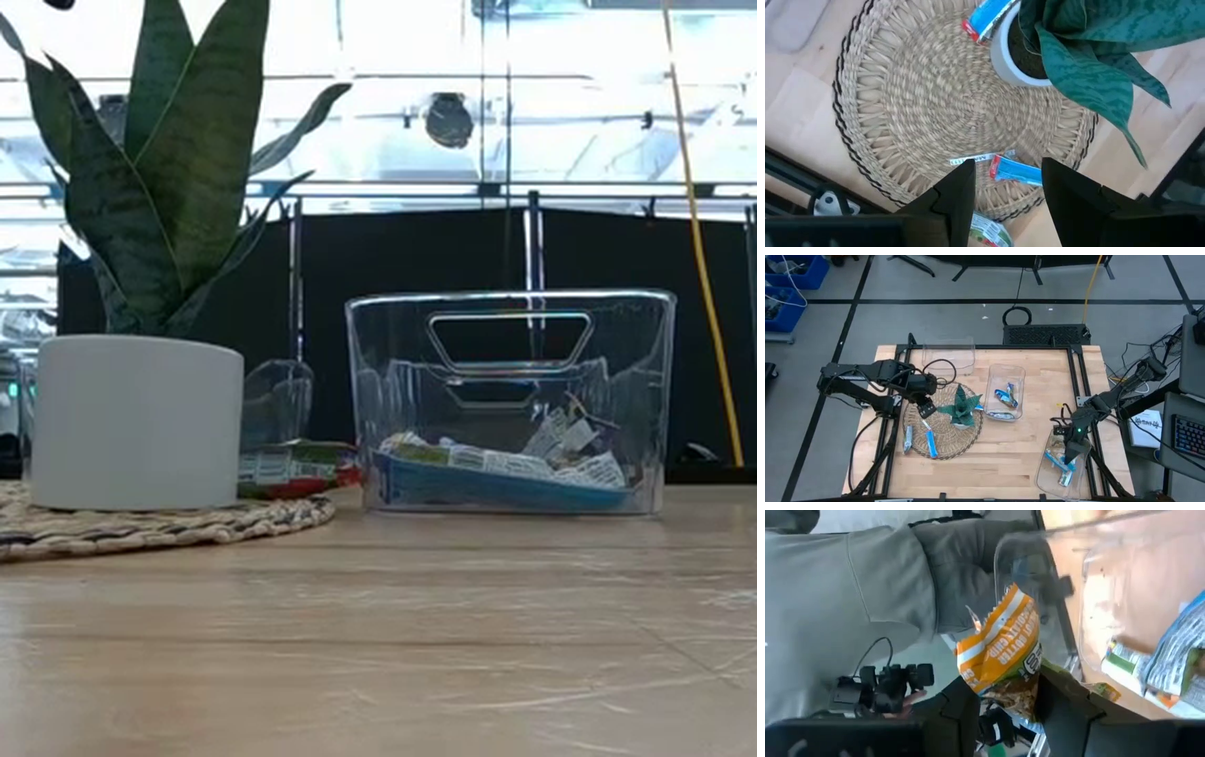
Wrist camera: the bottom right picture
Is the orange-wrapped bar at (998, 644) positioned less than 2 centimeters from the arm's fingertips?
No.
